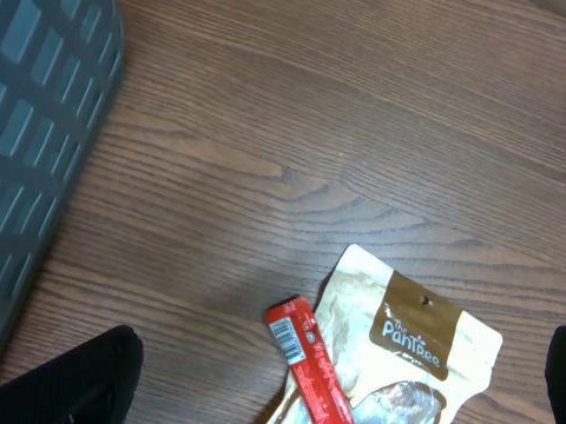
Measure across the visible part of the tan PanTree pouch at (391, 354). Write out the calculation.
Physical size ~ 13.7 cm
Endpoints: (318, 310), (466, 399)
Apparent size = sqrt((466 - 318)**2 + (399 - 310)**2) = 173 px
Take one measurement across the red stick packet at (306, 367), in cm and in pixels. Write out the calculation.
Physical size ~ 2.8 cm
Endpoints: (293, 374), (329, 358)
Apparent size = sqrt((329 - 293)**2 + (374 - 358)**2) = 39 px
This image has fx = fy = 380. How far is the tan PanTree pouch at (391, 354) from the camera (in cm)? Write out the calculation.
Depth = focal length * physical size / apparent size = 380 * 13.7 / 173 = 30.1 cm
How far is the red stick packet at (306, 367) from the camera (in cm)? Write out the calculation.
Depth = focal length * physical size / apparent size = 380 * 2.8 / 39 = 27.3 cm
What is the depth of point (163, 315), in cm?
27.8
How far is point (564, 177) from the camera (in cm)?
36.5
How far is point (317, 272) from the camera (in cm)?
30.5
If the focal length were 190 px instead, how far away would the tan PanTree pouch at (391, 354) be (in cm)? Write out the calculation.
Depth = focal length * physical size / apparent size = 190 * 13.7 / 173 = 15.0 cm
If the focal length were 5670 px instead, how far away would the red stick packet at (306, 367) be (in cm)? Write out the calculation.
Depth = focal length * physical size / apparent size = 5670 * 2.8 / 39 = 407.1 cm
